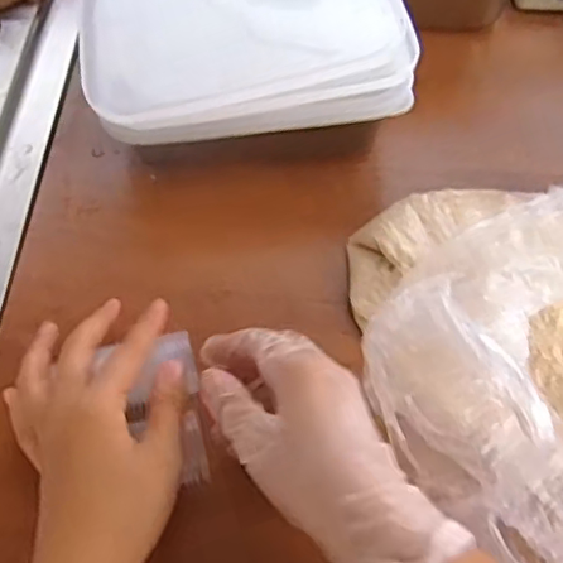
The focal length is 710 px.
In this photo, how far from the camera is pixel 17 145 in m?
0.54

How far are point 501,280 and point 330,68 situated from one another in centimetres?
18.2

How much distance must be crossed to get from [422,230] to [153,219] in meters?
0.19

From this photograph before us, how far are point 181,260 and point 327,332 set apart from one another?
0.12 meters

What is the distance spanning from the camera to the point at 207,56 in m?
0.48

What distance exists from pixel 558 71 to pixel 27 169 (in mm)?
444

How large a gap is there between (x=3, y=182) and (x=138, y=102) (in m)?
0.14

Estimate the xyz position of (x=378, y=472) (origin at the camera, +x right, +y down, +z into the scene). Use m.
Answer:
(0.042, 0.084, 0.332)

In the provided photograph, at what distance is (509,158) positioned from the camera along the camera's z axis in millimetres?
555

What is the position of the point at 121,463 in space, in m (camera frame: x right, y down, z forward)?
(-0.080, 0.091, 0.364)

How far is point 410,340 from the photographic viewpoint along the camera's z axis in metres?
0.38

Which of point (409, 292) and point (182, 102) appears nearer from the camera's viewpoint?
point (409, 292)

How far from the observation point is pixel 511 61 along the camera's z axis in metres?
0.62

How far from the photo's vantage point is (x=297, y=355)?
37.0 cm

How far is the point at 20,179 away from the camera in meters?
0.53

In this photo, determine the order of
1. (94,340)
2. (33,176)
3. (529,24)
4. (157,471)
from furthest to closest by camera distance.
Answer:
(529,24), (33,176), (94,340), (157,471)

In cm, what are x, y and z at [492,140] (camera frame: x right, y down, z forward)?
(16.9, -11.4, 57.9)

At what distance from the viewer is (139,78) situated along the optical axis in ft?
1.54

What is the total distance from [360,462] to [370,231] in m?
0.20

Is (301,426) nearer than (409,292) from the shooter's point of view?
Yes

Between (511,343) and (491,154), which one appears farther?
(491,154)

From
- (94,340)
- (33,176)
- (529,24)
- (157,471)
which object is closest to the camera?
(157,471)

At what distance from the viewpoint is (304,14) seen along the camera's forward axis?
19.49 inches
